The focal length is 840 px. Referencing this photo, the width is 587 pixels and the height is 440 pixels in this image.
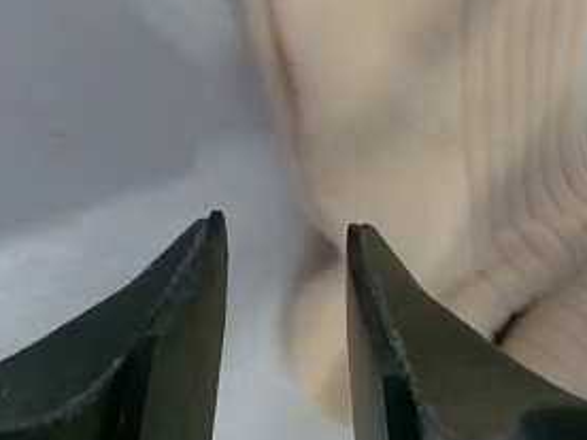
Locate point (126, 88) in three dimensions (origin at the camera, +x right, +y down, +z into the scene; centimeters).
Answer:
(-2.9, -2.3, 14.5)

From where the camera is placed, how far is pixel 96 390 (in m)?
0.076

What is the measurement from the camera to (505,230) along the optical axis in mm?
203

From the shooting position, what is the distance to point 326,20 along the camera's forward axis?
6.03 inches

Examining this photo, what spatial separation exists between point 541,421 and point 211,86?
0.126m

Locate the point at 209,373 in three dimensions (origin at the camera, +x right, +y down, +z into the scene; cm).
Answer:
(-1.2, 2.2, 12.6)

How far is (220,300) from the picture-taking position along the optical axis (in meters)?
0.135

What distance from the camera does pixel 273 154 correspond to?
168 mm

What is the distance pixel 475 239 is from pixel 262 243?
0.179ft

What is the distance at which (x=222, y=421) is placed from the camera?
199 mm

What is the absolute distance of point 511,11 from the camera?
172 mm

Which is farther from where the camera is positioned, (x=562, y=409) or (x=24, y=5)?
(x=24, y=5)

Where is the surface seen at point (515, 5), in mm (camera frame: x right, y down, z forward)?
(47, -45, 171)

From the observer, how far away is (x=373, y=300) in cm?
10.5

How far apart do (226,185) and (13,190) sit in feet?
0.135

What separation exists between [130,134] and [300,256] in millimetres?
52

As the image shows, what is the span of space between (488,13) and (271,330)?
8.5 cm

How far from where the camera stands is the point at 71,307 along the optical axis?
163 millimetres
